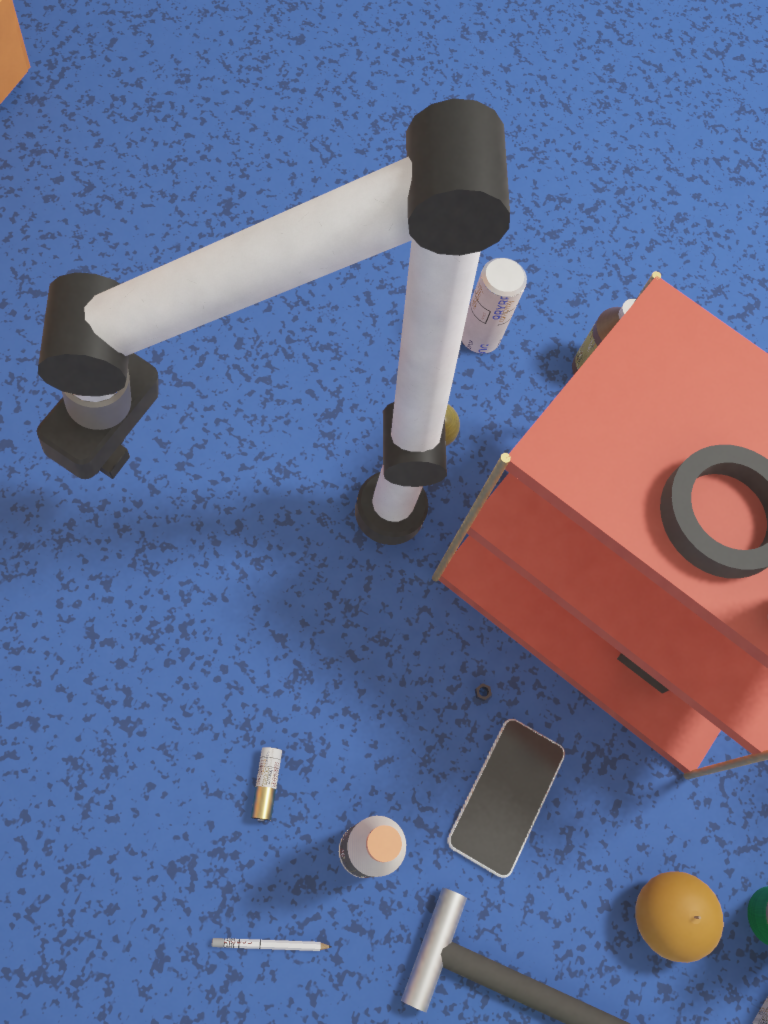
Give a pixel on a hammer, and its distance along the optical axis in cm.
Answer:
(486,972), 93.0 cm

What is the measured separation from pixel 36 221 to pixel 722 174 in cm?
94.3

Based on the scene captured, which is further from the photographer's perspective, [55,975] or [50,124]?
[50,124]

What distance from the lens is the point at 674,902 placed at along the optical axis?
93.0cm

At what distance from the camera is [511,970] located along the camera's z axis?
0.939 m

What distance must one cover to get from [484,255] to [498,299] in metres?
0.196

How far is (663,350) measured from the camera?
2.787 ft

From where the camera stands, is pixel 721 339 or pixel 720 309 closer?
pixel 721 339

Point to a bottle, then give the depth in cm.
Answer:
(372, 847), 82.5 cm

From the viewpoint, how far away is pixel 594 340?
3.756ft

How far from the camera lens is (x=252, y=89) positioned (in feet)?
4.339

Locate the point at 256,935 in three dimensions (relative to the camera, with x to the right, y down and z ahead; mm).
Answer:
(-125, 414, 940)

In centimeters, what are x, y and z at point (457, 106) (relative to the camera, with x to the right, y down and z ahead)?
(4.4, -24.2, 57.3)

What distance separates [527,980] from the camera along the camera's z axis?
0.935 metres

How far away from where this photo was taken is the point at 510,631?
1.071 metres

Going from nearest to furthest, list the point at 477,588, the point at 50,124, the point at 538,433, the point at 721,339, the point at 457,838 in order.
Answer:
the point at 538,433
the point at 721,339
the point at 457,838
the point at 477,588
the point at 50,124

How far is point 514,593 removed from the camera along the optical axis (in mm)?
1084

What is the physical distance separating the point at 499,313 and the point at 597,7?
663mm

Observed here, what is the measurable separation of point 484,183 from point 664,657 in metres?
0.527
